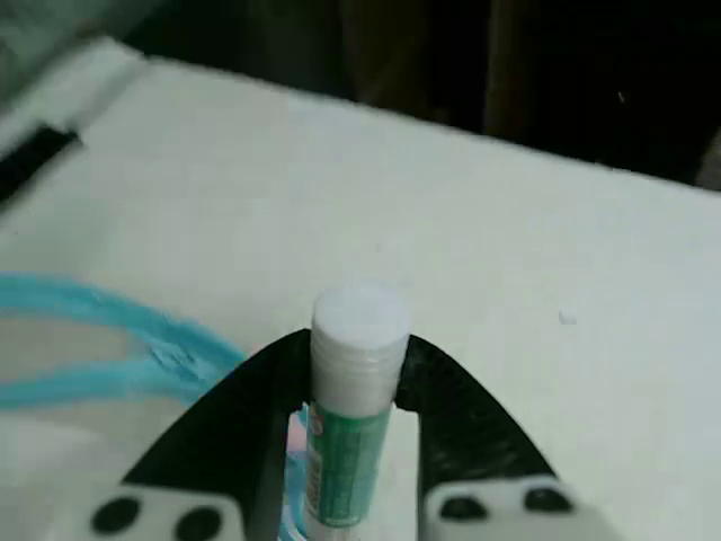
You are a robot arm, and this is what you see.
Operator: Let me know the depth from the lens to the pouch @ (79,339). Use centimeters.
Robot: 40 cm.
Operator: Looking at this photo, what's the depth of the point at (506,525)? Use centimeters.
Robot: 8 cm.
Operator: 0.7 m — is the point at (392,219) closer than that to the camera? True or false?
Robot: True.
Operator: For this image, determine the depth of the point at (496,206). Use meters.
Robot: 0.44 m.
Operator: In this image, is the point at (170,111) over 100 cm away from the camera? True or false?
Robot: False.
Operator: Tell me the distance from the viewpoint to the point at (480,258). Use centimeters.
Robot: 41 cm.
